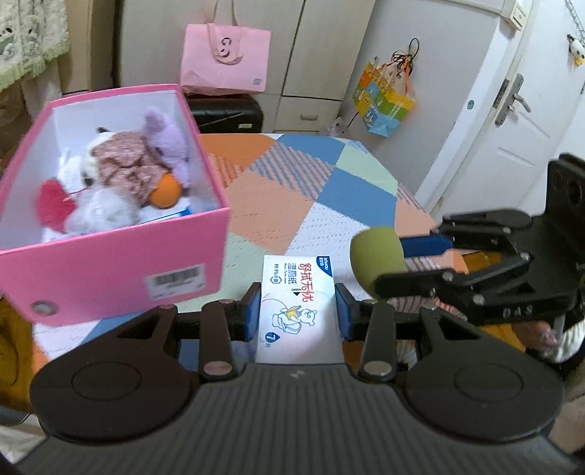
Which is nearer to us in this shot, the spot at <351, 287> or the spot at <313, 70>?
The spot at <351, 287>
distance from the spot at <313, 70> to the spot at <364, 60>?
10.4 inches
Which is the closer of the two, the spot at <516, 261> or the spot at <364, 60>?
The spot at <516, 261>
